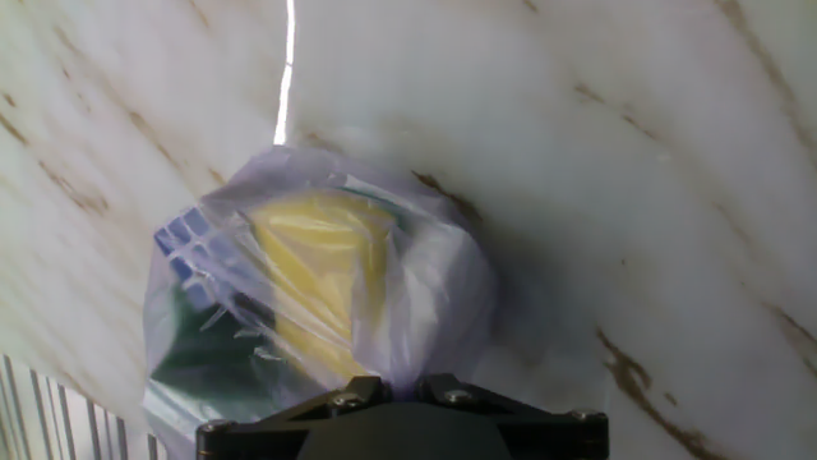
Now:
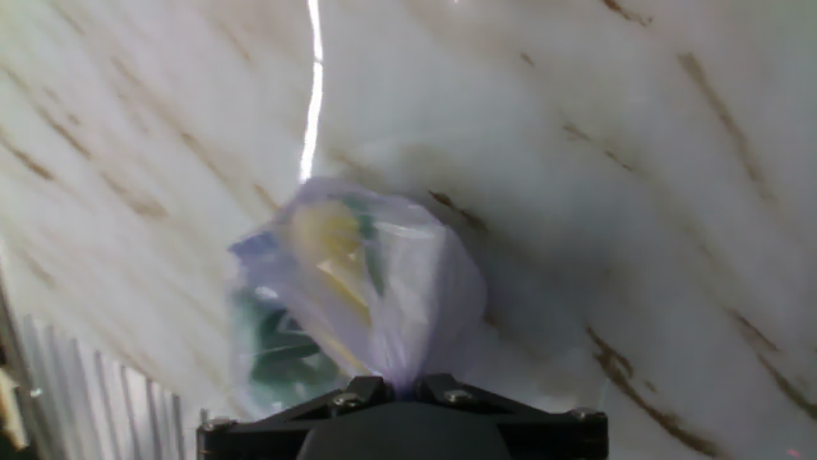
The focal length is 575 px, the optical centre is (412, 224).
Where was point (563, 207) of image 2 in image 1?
[571, 187]
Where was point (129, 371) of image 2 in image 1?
[69, 392]
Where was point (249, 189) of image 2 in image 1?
[206, 176]
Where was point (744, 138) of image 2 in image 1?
[790, 97]
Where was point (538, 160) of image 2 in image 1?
[542, 131]
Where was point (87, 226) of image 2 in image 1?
[23, 225]
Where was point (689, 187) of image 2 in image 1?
[723, 158]
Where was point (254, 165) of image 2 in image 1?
[212, 147]
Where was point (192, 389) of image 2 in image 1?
[136, 411]
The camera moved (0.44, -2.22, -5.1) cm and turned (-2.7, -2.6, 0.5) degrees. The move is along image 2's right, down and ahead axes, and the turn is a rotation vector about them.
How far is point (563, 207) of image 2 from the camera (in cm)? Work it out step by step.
Same point in image 1: (571, 187)
Lens distortion: small
Without the rotation = (571, 187) rotated by (2.7, 2.6, -0.5) degrees = (600, 157)
Parallax in y = 157 - 207 = -50 px
Pixels from centre = 157 - 224 = -67 px
Depth = (focal length · move down - pixels from centre · move ahead) / parallax = (575 · (-2.22) - (-67) · (-5.1)) / (-50) = (-1276.5 - 341.7) / (-50) = -1618.2 / (-50) = 32.4 cm
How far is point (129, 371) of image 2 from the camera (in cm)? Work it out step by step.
Same point in image 1: (69, 392)
Lens distortion: small
Without the rotation = (69, 392) rotated by (2.7, 2.6, -0.5) degrees = (109, 362)
Parallax in x = 109 - 129 = -20 px
Pixels from centre = 109 - 412 = -303 px
Depth = (focal length · move right - pixels from centre · move ahead) / parallax = (575 · 0.44 - (-303) · (-5.1)) / (-20) = (253 - 1545.3) / (-20) = -1292.3 / (-20) = 64.6 cm
